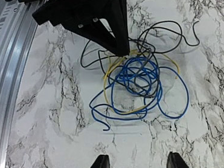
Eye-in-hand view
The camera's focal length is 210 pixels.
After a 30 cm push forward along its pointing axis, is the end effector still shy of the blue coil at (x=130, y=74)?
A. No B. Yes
A.
